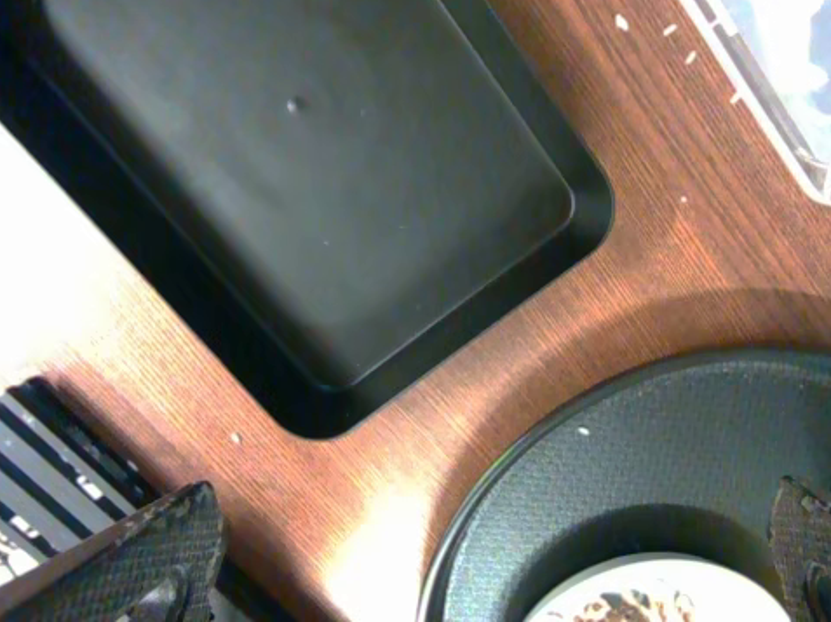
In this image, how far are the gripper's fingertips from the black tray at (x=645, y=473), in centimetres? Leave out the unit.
25
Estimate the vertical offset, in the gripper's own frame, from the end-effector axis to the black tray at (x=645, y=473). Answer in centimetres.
down by 16
